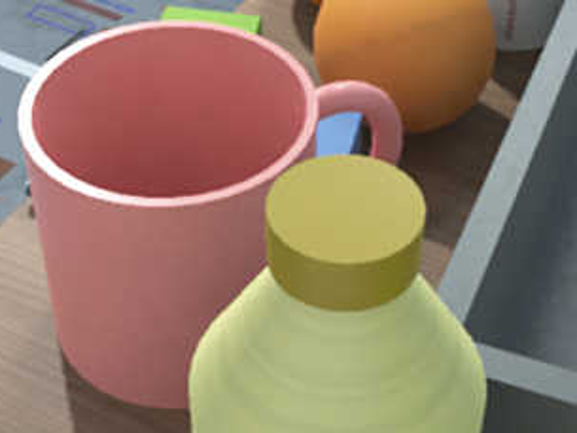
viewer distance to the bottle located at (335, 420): 24.9 centimeters
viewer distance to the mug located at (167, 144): 45.0 centimeters
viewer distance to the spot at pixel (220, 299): 38.4 centimeters
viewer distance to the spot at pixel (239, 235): 37.0 centimeters
